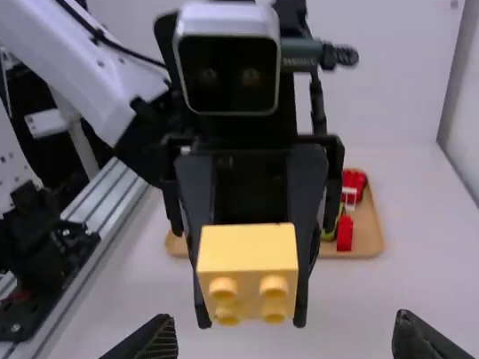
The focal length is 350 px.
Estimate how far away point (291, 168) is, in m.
0.167
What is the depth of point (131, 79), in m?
0.271
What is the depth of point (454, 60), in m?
0.761
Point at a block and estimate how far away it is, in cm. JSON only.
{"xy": [248, 266], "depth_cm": 10.8}
